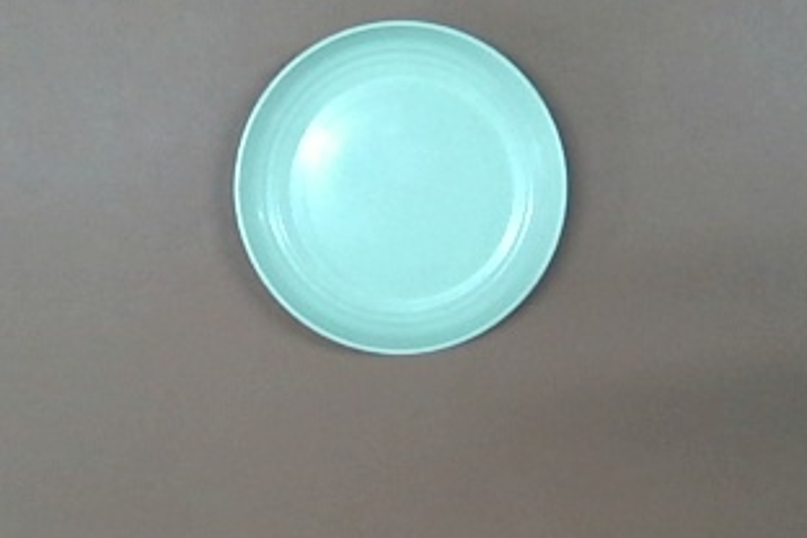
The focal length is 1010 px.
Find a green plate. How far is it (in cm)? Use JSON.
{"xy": [402, 184], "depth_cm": 62.4}
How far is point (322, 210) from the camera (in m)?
0.63
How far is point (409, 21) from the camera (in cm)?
59.1
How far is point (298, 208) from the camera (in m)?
0.63
